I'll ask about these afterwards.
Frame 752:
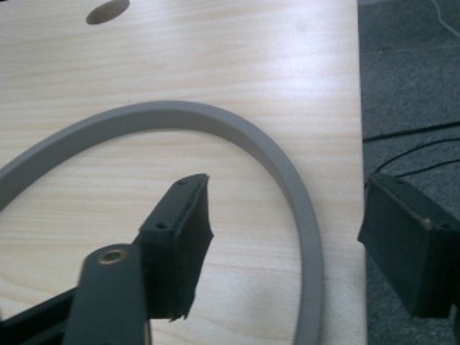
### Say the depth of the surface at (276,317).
~120 mm

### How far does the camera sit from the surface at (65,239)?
~175 mm

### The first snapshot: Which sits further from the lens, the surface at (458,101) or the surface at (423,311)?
the surface at (458,101)

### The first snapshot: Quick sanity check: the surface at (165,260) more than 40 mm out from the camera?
yes

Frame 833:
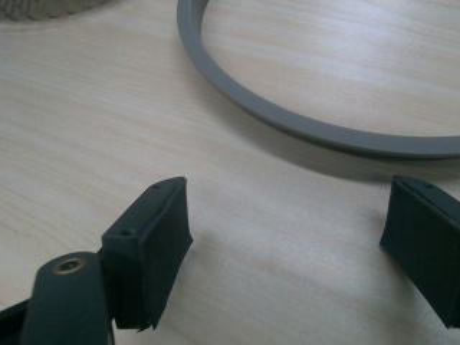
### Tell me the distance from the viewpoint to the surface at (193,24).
~158 mm

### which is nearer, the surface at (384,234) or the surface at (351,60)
the surface at (384,234)

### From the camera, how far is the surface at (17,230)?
~129 mm

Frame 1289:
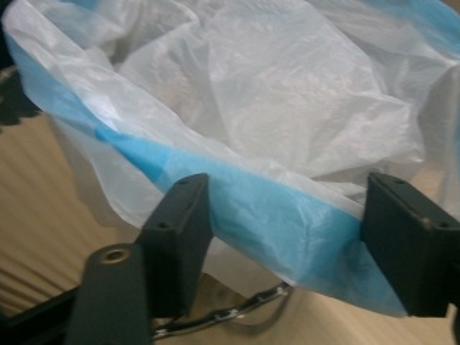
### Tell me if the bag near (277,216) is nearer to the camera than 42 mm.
no

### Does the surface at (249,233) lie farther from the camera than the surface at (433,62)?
no

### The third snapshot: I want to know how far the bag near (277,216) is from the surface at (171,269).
~38 mm

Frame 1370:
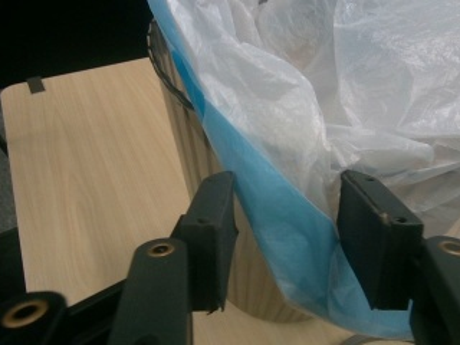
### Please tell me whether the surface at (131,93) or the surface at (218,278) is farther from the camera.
the surface at (131,93)

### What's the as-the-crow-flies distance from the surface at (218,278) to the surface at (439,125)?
~99 mm

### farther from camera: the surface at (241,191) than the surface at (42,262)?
no

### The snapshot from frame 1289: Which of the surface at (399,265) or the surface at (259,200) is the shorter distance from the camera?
the surface at (399,265)

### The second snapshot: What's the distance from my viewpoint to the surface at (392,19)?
~156 mm

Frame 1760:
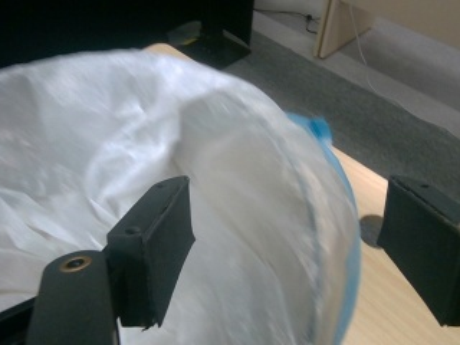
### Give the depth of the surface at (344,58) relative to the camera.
~1736 mm

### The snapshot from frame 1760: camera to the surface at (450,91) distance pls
~1565 mm

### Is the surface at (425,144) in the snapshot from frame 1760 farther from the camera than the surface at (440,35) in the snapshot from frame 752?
yes

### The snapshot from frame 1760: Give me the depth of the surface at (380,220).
~395 mm

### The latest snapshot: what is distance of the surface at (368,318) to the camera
~322 mm

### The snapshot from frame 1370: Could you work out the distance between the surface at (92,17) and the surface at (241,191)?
~1206 mm

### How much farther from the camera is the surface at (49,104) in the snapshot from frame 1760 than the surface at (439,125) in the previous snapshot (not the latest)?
64 mm

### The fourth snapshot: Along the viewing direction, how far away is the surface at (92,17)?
~1086 mm

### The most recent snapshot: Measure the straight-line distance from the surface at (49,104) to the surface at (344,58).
~1841 mm

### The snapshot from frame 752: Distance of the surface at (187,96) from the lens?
~216 mm

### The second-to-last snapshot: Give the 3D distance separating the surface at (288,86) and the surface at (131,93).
~488 mm

